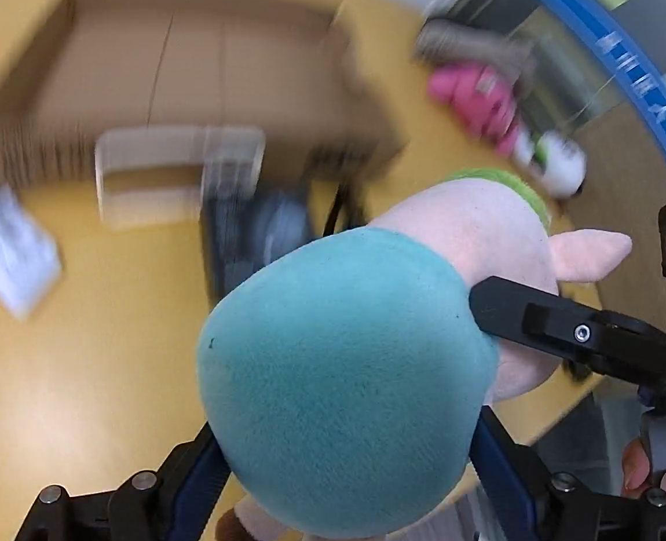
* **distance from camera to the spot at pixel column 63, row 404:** 204 mm
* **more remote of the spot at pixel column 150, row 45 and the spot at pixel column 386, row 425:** the spot at pixel column 150, row 45
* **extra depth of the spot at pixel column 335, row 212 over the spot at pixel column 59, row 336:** 163 mm
